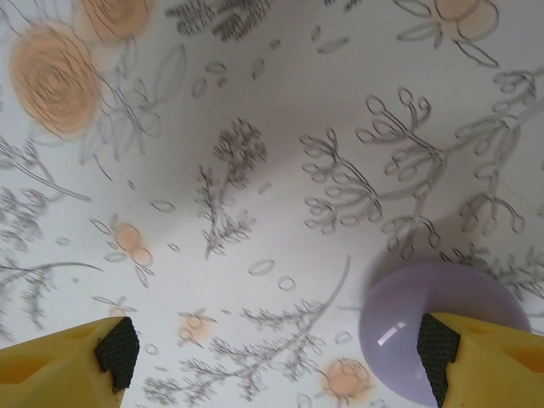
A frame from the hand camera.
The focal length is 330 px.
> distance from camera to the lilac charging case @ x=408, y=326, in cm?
10.1 cm
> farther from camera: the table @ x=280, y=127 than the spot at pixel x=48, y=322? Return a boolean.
false
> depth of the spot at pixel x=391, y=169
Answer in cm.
10.3 cm
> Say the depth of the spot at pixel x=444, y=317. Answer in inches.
3.4 in
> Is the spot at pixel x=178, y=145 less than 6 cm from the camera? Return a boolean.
false
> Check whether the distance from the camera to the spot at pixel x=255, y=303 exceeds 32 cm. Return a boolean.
false
